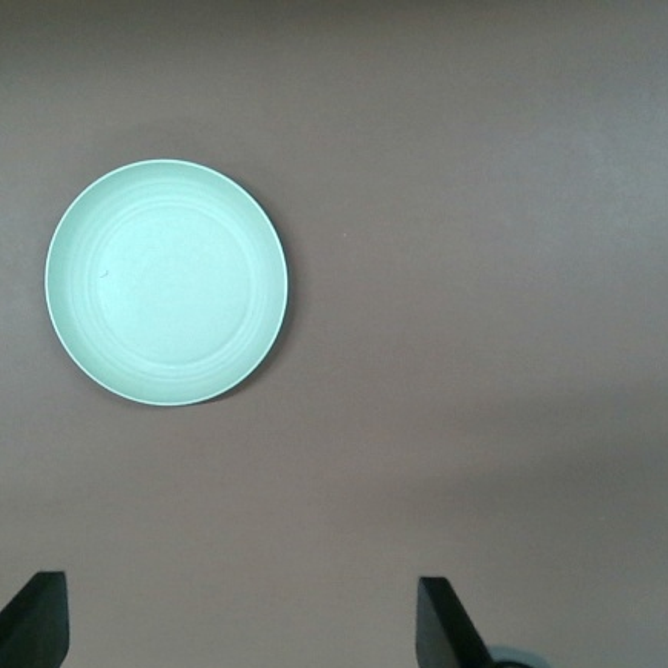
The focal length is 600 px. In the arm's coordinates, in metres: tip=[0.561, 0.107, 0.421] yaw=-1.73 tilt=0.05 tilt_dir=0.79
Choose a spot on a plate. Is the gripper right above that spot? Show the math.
Plate: at (165, 277)
Spot straight below the gripper: (289, 394)
Offset right in the image: about -0.118 m
Offset up in the image: about 0.116 m
Image right, in the arm's axes = (cos(yaw), sin(yaw)) = (cos(-1.73), sin(-1.73)) = (-0.159, -0.987)
Image up, in the arm's axes = (-sin(yaw), cos(yaw)) = (0.987, -0.159)
Move = offset right * image right + offset up * image up = -0.118 * (-0.159, -0.987) + 0.116 * (0.987, -0.159) = (0.133, 0.098) m
Goal = tip + move = (0.561, 0.107) + (0.133, 0.098) = (0.694, 0.205) m
Length of the move = sqrt(0.133^2 + 0.098^2) = 0.165 m
Lined up (within 0.02 m)? 0.165 >= 0.02, so no
